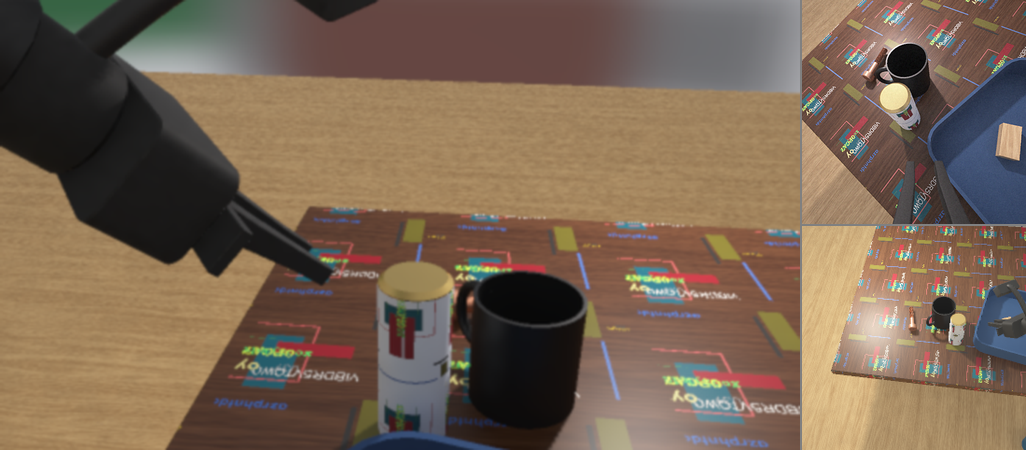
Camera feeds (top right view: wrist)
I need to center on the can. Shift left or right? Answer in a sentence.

For the can, it's left.

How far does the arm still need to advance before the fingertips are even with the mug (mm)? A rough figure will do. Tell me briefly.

296mm from the fingertips.

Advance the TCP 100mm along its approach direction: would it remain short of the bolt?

Yes

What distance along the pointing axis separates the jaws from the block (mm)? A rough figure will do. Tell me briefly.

Still 125mm.

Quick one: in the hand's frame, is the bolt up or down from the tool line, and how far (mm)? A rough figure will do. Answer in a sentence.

It's 33mm up.

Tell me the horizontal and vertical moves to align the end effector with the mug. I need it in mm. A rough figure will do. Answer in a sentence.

Go 23mm to the left and 36mm up.

